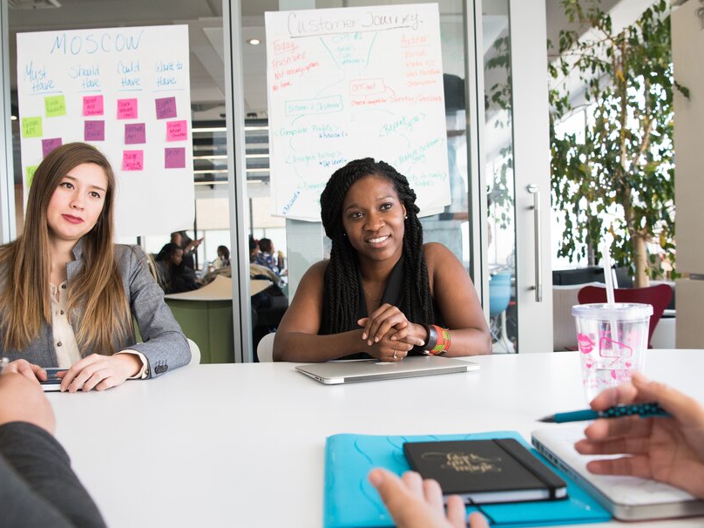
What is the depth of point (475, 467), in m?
0.711
